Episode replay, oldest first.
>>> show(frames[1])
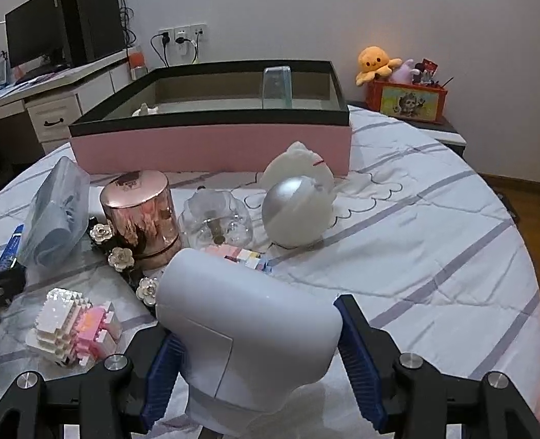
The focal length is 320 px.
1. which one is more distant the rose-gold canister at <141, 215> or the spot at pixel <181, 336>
the rose-gold canister at <141, 215>
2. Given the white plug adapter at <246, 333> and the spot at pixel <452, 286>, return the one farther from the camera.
the spot at pixel <452, 286>
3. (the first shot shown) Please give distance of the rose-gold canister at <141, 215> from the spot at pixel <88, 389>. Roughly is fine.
13 centimetres
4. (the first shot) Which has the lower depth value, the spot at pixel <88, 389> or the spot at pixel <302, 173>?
the spot at pixel <88, 389>
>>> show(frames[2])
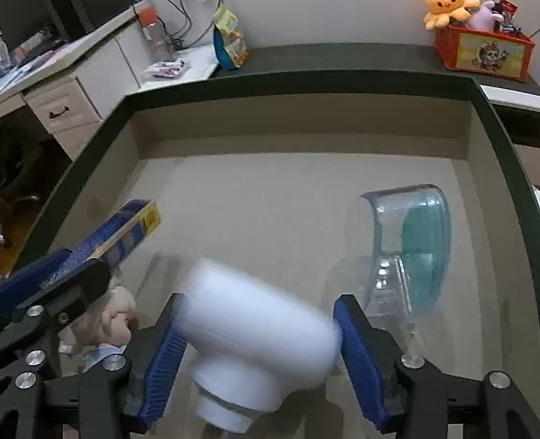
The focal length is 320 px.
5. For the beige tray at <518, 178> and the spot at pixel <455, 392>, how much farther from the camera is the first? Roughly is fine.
5 centimetres
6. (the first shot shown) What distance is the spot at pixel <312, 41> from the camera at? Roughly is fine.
120 centimetres
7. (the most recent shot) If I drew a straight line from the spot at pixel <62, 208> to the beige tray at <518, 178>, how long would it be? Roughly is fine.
27 centimetres
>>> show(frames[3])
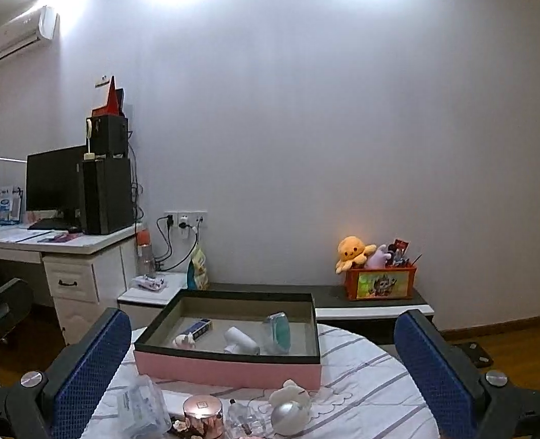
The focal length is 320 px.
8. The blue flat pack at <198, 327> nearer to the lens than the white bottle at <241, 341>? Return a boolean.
false
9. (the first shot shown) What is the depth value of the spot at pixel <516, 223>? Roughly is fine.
122 centimetres
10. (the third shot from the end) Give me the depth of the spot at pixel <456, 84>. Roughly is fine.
120 centimetres
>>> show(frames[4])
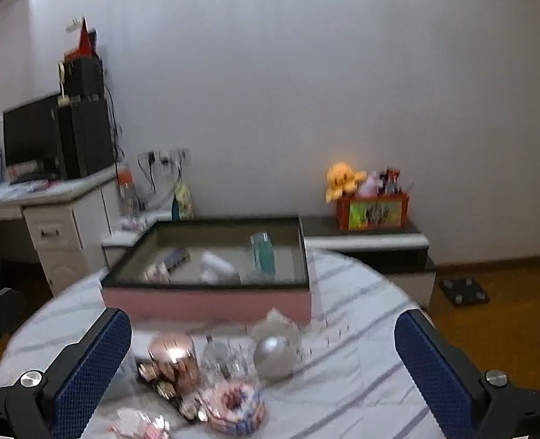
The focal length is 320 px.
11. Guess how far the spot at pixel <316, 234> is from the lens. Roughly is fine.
136 centimetres
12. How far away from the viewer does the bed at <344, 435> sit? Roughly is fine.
21 centimetres
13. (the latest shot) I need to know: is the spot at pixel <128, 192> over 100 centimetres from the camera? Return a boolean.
true
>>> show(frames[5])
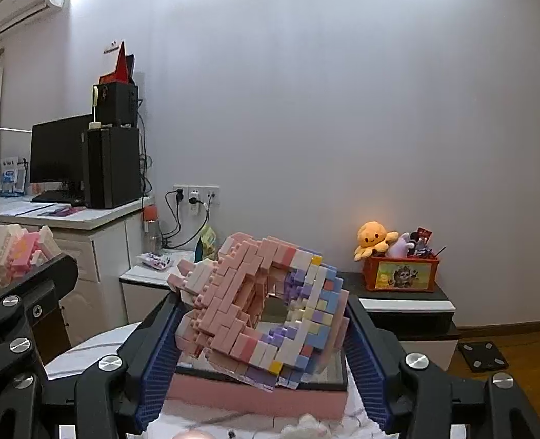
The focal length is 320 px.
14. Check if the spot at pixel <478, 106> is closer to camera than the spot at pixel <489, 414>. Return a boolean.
false
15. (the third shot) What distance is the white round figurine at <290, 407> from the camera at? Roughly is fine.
31 centimetres
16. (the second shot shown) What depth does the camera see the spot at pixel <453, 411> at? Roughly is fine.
6 centimetres
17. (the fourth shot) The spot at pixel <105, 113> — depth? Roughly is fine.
133 centimetres
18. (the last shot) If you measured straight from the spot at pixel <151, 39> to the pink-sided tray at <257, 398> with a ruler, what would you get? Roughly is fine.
167 centimetres
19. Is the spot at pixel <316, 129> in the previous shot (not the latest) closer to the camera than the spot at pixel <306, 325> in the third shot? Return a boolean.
false
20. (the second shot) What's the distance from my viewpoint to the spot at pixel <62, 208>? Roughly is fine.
18 centimetres
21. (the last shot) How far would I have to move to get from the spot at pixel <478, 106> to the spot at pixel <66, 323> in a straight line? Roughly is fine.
223 centimetres
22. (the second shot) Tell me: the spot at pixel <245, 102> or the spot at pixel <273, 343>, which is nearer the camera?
the spot at pixel <273, 343>
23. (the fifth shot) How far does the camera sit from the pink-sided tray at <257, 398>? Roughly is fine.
31 centimetres
